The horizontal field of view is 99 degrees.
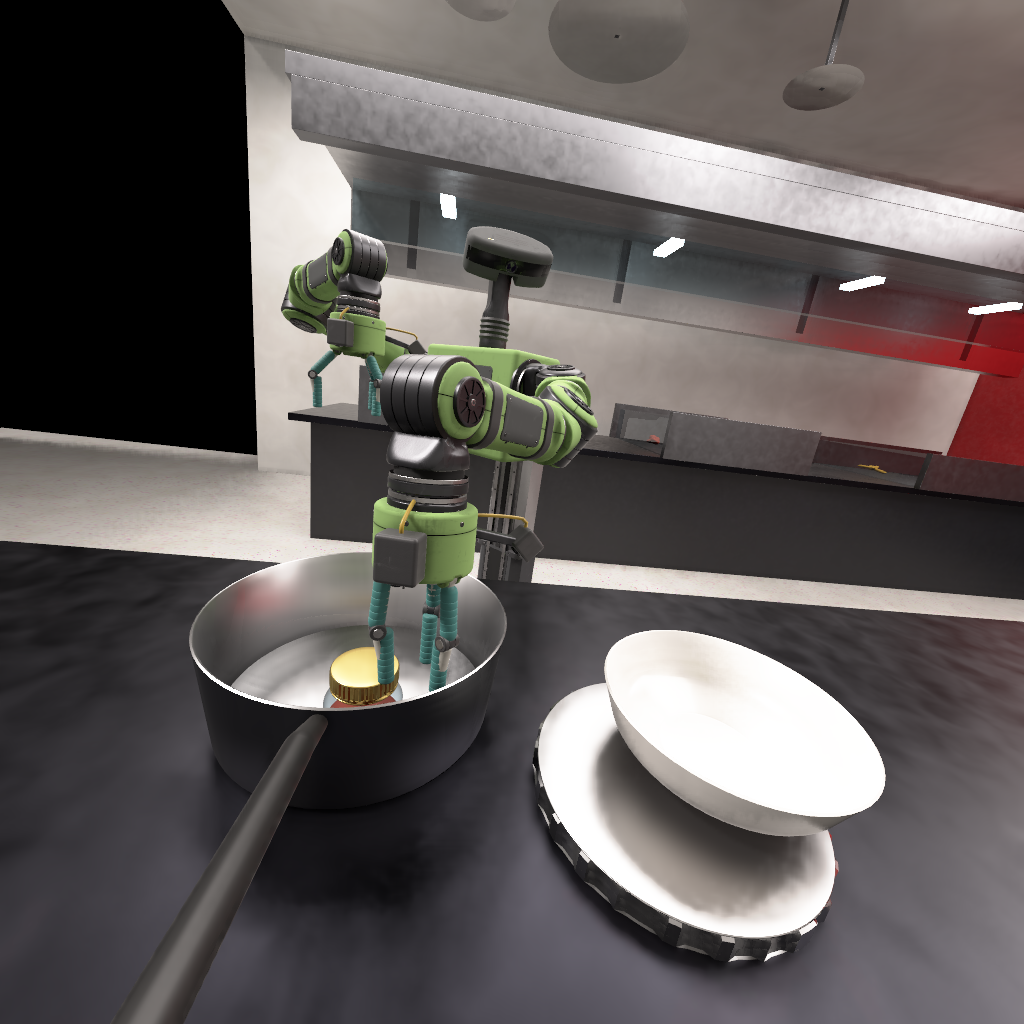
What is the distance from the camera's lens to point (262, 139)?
409.1 centimetres

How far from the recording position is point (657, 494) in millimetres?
3462

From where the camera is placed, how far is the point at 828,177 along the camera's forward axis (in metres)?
2.69

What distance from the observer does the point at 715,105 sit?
12.919 feet

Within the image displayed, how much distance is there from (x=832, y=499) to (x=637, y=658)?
13.157 ft

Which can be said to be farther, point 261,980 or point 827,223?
point 827,223

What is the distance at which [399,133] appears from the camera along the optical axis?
242.5 centimetres

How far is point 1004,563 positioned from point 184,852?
19.638 feet

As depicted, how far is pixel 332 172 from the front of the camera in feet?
13.83

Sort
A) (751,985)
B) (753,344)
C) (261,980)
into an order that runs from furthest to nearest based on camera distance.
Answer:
(753,344), (751,985), (261,980)

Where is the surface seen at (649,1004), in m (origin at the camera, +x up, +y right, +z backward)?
(-0.305, 0.085, -0.269)

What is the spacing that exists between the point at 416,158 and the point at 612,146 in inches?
44.93

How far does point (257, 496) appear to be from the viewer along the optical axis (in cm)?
407.9

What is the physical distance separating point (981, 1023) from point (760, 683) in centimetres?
25.6

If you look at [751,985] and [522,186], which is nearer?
[751,985]

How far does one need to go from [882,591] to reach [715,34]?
4607mm

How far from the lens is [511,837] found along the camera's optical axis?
358mm

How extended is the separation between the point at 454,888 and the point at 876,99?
5816 mm

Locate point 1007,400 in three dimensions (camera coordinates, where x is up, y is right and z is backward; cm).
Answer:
(131.3, 583.3, -512.8)

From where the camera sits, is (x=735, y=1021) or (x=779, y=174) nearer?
(x=735, y=1021)

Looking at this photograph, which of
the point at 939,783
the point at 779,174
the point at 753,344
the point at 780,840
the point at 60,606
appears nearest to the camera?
the point at 780,840

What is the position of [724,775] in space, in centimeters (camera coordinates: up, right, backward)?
(-24.9, 20.1, -41.1)

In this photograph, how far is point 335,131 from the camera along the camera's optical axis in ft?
7.86
